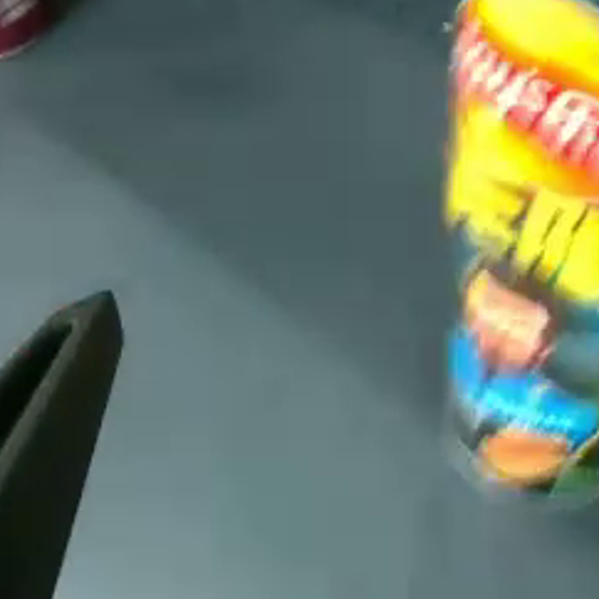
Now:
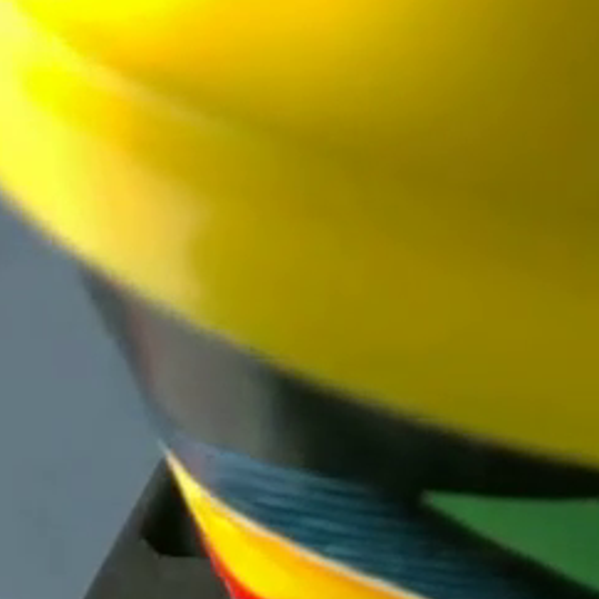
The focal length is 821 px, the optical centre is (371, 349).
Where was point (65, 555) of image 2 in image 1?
[56, 590]
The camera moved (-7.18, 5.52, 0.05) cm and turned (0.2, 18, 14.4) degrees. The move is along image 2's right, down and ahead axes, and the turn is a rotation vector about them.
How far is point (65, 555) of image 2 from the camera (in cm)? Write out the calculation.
In image 1: (56, 590)
Lens distortion: small
With the camera's turn undone = (56, 590) rotated by (-0.2, -18, -14.4) degrees = (-199, 758)
Disparity in x = -199 - 65 = -264 px
Pixels from centre = -199 - 371 = -570 px
Depth = (focal length * move right - pixels from centre * move ahead) / disparity = (821 * (-7.18) - (-570) * 0.05) / (-264) = (-5894.78 - (-28.5)) / (-264) = -5866.28 / (-264) = 22.2 cm
